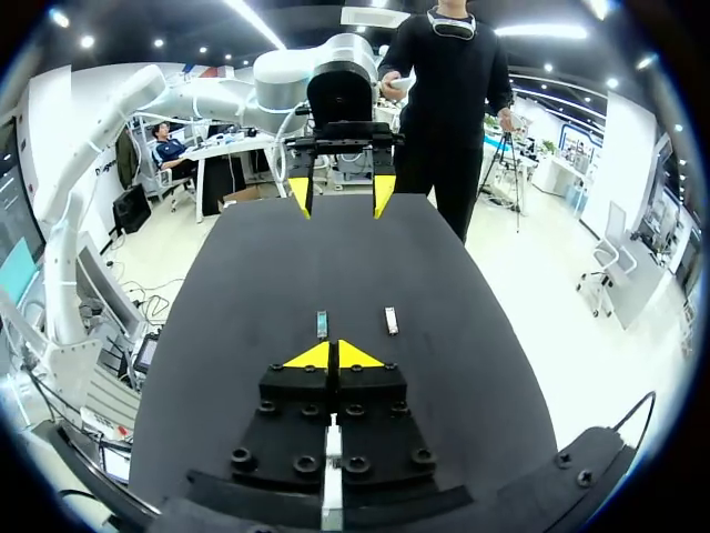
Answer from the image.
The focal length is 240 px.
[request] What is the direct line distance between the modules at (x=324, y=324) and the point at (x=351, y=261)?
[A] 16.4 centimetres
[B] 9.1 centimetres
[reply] A
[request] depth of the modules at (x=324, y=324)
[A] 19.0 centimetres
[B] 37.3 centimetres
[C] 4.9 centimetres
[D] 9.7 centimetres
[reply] B
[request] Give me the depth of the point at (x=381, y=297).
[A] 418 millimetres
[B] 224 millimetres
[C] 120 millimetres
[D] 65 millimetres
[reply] A
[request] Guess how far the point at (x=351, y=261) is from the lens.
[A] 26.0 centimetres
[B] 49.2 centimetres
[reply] B
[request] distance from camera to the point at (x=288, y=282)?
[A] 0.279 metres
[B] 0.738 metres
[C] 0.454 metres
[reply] C
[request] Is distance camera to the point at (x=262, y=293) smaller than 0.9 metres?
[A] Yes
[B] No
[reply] A
